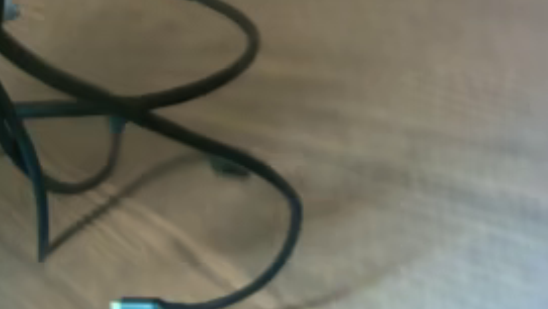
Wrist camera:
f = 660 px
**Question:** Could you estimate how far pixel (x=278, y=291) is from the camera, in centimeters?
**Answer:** ~36.9 centimeters.

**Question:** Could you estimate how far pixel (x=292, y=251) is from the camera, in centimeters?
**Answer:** ~37.3 centimeters.

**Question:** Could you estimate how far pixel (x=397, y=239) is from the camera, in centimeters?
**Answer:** ~35.4 centimeters.

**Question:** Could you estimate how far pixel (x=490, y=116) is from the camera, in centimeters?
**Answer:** ~35.5 centimeters.

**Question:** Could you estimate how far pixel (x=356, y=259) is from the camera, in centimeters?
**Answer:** ~35.8 centimeters.

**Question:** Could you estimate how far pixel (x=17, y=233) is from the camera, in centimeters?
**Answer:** ~45.8 centimeters.

